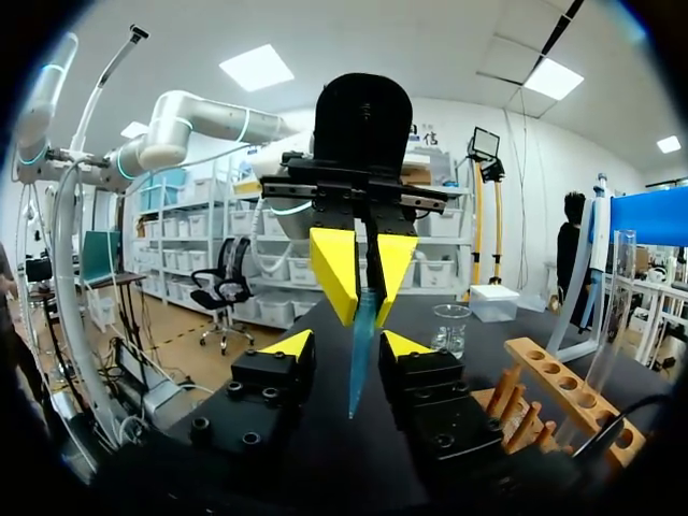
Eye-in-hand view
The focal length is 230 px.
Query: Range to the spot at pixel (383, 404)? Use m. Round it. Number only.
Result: 0.22
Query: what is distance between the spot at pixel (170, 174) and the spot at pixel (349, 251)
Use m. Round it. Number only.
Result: 3.65
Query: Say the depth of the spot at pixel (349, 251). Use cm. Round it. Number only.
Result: 9
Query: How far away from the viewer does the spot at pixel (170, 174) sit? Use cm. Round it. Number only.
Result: 241
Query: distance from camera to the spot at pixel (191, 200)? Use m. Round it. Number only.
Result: 2.22
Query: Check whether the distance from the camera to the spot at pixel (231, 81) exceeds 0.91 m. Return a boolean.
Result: true
